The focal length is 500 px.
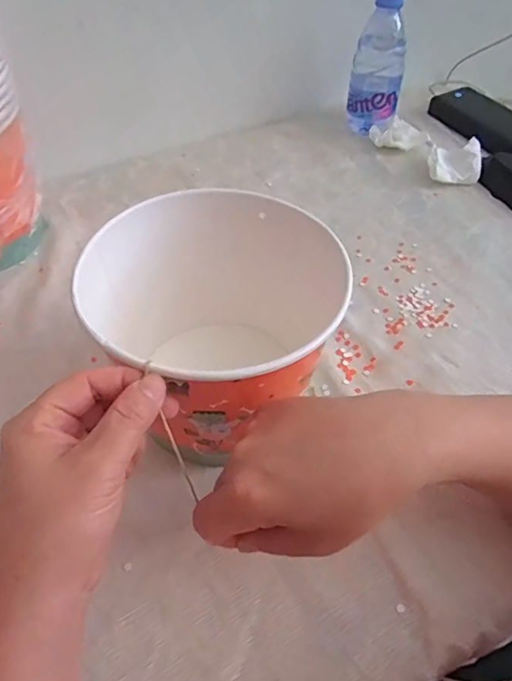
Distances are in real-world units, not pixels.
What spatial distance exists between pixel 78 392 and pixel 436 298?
1.149ft

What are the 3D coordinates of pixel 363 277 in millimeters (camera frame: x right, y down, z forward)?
(106, -62, 491)

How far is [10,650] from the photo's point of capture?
194 millimetres

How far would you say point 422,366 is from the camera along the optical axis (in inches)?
16.32

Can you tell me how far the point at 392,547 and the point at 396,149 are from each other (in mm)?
499

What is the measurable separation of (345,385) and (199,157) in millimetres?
381

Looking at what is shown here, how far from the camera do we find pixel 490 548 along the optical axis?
12.99 inches

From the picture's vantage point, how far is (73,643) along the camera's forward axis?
21.4cm

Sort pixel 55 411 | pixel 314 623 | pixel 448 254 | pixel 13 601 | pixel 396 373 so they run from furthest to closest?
1. pixel 448 254
2. pixel 396 373
3. pixel 314 623
4. pixel 55 411
5. pixel 13 601

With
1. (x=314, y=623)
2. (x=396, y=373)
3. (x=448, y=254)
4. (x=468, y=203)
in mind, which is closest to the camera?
(x=314, y=623)

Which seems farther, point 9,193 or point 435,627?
point 9,193

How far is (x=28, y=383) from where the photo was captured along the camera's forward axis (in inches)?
15.61

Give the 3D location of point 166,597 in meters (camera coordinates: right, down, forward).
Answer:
(-0.056, 0.159, 0.309)

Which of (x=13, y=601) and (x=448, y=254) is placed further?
(x=448, y=254)

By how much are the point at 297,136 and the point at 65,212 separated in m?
0.320

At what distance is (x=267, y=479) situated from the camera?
0.225 m

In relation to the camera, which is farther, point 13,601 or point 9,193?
point 9,193

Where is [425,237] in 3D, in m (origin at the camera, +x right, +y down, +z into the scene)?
(0.182, -0.111, 0.538)

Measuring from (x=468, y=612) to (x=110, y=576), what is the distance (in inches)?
8.77

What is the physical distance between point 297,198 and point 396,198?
0.375 feet

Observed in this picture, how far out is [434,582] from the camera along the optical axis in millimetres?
317

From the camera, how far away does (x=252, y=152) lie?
63.9 cm

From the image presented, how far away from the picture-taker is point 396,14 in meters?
0.585
